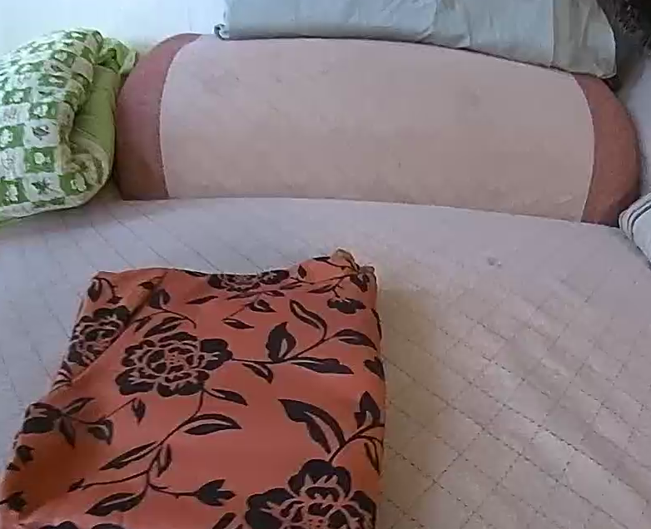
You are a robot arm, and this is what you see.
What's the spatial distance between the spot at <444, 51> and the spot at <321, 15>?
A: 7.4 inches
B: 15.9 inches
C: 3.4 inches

A: 7.4 inches

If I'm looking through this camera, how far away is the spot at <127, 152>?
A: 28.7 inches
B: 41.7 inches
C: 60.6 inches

A: 28.7 inches

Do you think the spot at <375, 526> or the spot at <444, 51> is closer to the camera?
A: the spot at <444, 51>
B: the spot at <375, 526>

B: the spot at <375, 526>

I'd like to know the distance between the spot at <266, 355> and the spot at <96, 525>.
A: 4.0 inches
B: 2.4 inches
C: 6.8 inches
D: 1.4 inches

C: 6.8 inches

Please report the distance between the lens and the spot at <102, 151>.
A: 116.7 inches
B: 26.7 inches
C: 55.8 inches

B: 26.7 inches

